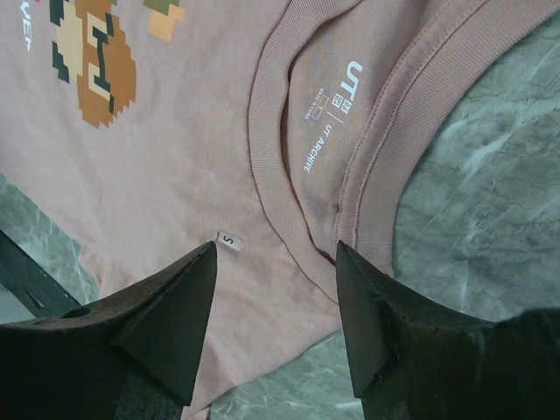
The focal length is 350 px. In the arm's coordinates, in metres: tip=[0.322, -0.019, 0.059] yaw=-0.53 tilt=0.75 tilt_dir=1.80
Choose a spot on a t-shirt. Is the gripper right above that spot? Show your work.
T-shirt: pixel (265, 127)
Where the gripper would land: (317, 221)
Error right in the picture ≈ -0.034 m
Error up in the picture ≈ 0.046 m
Picture right, in the arm's axes = (cos(yaw), sin(yaw)) = (cos(-0.53), sin(-0.53)) = (0.863, -0.506)
Picture up, in the arm's axes = (-sin(yaw), cos(yaw)) = (0.506, 0.863)
Move = error right × picture right + error up × picture up = -0.034 × (0.863, -0.506) + 0.046 × (0.506, 0.863) = (-0.006, 0.057) m
Target = tip + move = (0.322, -0.019) + (-0.006, 0.057) = (0.316, 0.038) m
Distance to move = √((-0.006)² + 0.057²) = 0.057 m
Lined up (within 0.02 m)? 0.057 ≥ 0.02, so no
